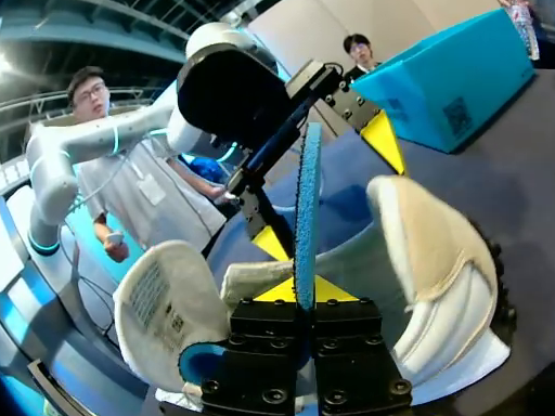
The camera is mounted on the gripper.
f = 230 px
The surface at (436, 170) has a depth from the camera of 9.5 inches.
From the surface at (436, 170) to the surface at (258, 198) it is 9.1 inches.
Of the surface at (425, 17) and the surface at (258, 198), the camera is farther from the surface at (425, 17).
The estimated distance from the surface at (147, 208) to the surface at (360, 154) is 28.7 inches.
The camera is separated from the surface at (139, 238) by 28.7 inches.
Measured in 3D, the distance from the surface at (425, 17) to the surface at (223, 7) is 187.7 inches.
The surface at (147, 208) is at a depth of 29.4 inches.
